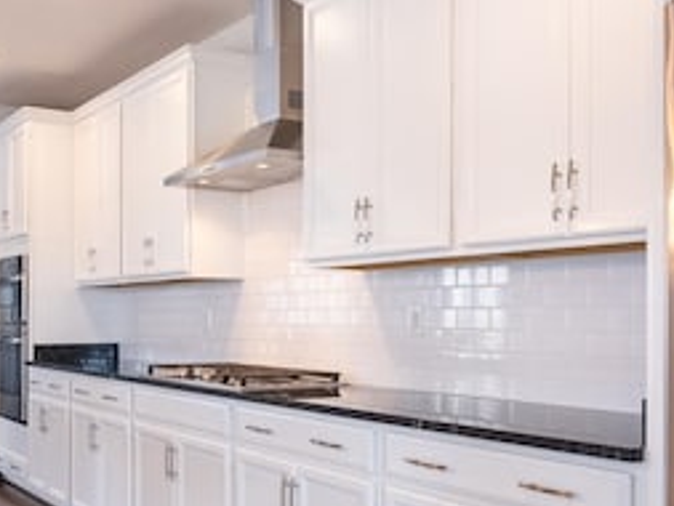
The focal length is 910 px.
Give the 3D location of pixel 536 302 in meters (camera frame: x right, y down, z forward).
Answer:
(0.63, 0.16, 3.04)

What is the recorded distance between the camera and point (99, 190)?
5282 millimetres

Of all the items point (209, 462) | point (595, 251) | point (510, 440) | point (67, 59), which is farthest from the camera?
point (67, 59)

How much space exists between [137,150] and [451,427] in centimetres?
300

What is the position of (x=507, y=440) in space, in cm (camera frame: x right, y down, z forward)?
(41, 46, 228)

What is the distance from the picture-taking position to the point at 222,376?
3.88m

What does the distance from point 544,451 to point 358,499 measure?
2.37 feet

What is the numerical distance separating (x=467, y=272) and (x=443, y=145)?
0.57m

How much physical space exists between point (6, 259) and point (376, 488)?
3.90 metres

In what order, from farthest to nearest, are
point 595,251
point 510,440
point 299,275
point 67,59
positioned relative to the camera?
1. point 67,59
2. point 299,275
3. point 595,251
4. point 510,440

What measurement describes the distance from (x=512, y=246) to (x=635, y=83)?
0.55 meters

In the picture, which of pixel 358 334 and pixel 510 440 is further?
pixel 358 334

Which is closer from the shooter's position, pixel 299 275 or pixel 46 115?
pixel 299 275

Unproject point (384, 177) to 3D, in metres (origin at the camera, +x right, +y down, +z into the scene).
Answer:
(0.15, -0.25, 3.14)

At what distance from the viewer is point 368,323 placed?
148 inches

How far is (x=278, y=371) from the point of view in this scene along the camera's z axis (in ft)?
13.6

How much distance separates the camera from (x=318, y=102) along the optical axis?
11.4 ft

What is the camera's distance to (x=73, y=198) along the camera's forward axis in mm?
5597

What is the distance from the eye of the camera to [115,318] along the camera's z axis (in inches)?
226

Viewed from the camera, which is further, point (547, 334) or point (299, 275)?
point (299, 275)

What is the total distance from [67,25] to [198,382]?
211 centimetres

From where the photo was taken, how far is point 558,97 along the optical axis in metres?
2.60

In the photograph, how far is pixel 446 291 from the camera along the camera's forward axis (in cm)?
340
